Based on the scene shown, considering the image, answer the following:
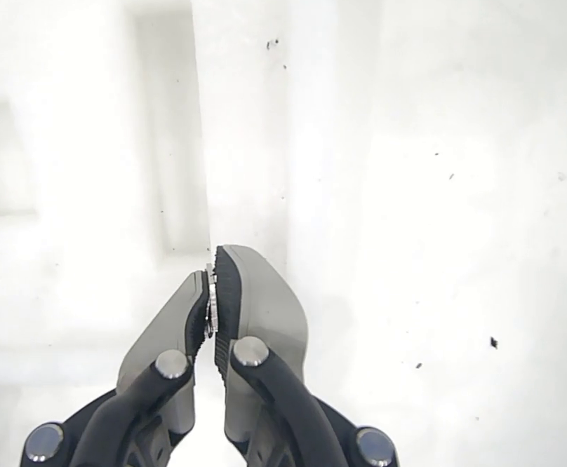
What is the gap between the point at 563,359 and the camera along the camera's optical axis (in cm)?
21.4

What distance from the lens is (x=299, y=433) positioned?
6.6cm

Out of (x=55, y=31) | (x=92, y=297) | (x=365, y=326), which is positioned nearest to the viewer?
(x=55, y=31)

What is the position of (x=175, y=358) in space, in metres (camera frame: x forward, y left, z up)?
(0.076, 0.027, -0.031)

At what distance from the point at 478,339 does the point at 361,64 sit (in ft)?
0.53

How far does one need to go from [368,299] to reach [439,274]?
38 millimetres

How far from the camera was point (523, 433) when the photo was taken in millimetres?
229

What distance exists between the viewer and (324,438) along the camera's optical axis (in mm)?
66

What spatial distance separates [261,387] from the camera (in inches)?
3.00

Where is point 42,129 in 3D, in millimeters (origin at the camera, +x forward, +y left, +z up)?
(141, 111, 49)

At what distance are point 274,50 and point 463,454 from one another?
0.902ft

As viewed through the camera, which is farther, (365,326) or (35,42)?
(365,326)

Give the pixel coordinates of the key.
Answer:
(208,311)

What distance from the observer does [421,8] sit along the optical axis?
5.95 inches

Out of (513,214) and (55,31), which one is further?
(513,214)

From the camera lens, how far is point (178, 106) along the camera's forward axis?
0.15 metres

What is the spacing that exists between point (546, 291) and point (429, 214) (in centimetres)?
8.6

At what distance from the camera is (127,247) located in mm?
162
